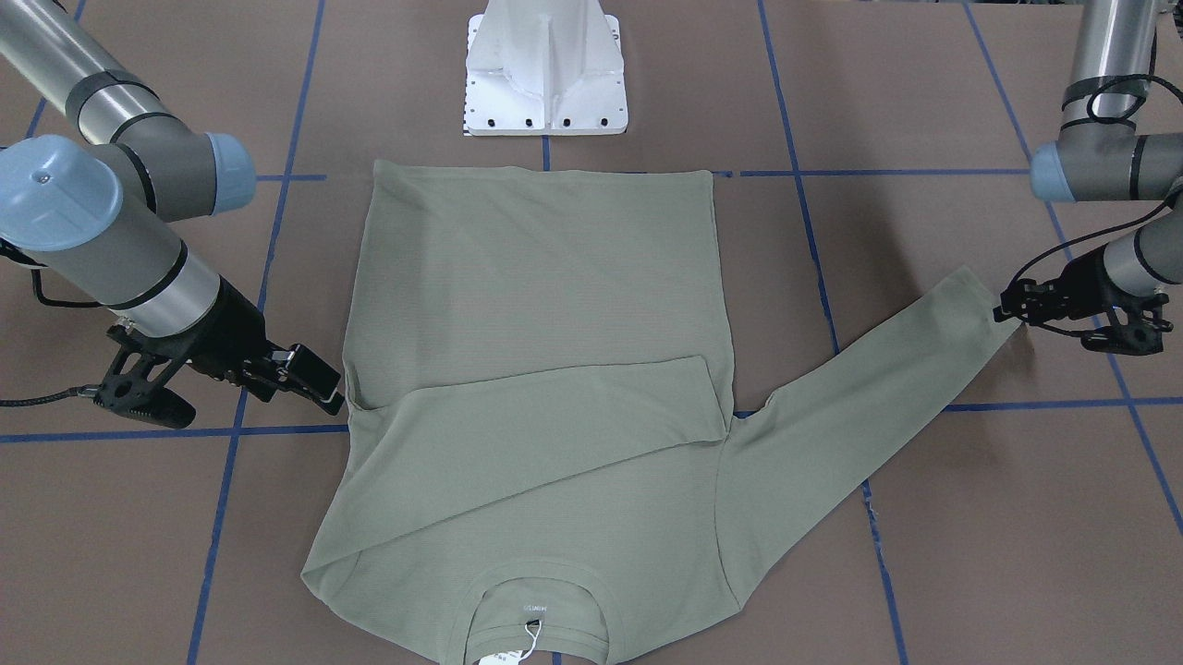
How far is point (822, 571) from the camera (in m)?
0.770
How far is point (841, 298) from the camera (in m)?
0.931
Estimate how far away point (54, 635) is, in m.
0.704
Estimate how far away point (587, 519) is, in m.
0.782
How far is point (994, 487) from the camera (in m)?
0.823
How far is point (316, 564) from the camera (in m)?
0.734
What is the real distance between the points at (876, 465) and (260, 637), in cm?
76.5
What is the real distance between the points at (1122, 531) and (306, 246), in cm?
115.8
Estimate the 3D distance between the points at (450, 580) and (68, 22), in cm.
70.4
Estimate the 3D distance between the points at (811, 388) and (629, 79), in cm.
59.4
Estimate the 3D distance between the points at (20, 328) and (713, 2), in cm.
120.5
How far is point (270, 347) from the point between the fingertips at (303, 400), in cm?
10.9
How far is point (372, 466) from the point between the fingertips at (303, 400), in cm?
14.6
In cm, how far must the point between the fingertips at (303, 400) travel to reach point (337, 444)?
15.6
